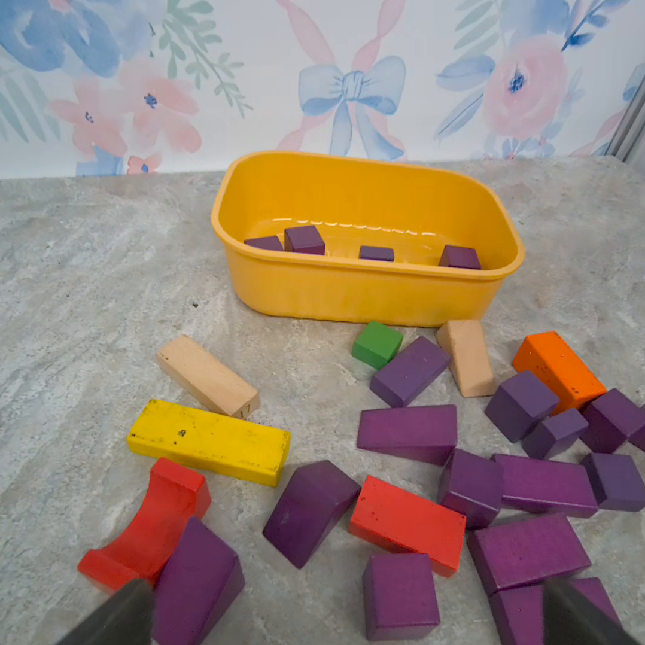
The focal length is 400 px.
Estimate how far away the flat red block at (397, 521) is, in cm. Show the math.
Physical size ≈ 6.0 cm
Edge pixels: (356, 503), (461, 549)
Size in the image = sqrt((461 - 356)^2 + (549 - 503)^2) = 115 px
Distance from the camera = focal length * physical size / size in the image = 400 * 6.0 / 115 = 20.9 cm
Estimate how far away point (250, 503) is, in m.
0.231
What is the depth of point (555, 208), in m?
0.520
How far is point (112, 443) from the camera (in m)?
0.245
